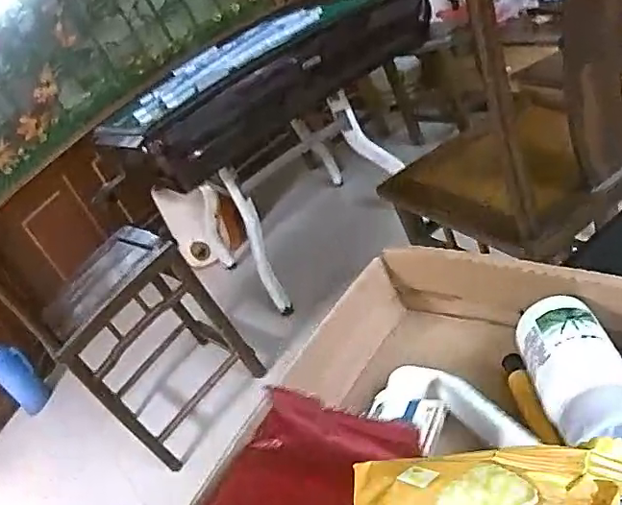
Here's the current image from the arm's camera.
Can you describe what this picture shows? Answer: A tilted view of a room with a mahjong-style table, wooden seats and a pale floor, with an open cardboard box holding packets and bottles in the foreground.
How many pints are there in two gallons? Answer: There are 16 pints in two gallons.
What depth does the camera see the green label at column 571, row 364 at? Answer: 18.3 cm, roughly.
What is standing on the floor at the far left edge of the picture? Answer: It is a blue cylindrical object that looks like a bottle or flask.
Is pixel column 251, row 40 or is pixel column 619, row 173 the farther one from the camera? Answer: That's pixel column 251, row 40.
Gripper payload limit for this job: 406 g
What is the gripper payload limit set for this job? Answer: 406 g
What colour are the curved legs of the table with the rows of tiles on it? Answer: White
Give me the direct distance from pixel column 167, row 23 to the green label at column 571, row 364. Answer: 295.7 cm
